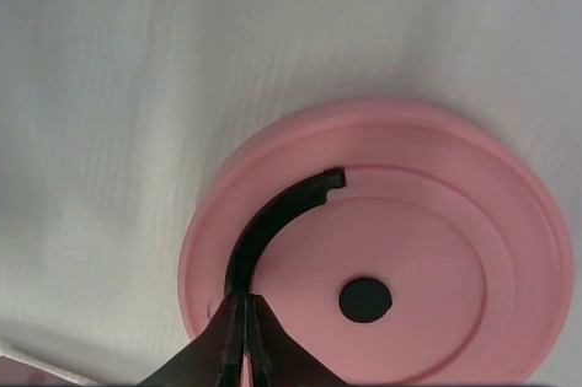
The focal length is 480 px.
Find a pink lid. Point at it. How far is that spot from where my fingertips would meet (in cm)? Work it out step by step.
Where the fingertips would meet: pixel (244, 304), depth ≈ 14.9 cm
Pink lid: pixel (430, 275), depth ≈ 15.2 cm
Ahead = object depth − fingertip depth = 15.2 − 14.9 = 0.3 cm
Right of the fingertips ≈ 5.9 cm
Down from the fingertips ≈ -0.8 cm
Distance = √(ahead² + right² + down²) = √(0.3² + 5.9² + (-0.8)²) = 6.0 cm
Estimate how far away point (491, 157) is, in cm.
13.1
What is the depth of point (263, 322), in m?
0.114
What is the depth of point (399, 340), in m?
0.164
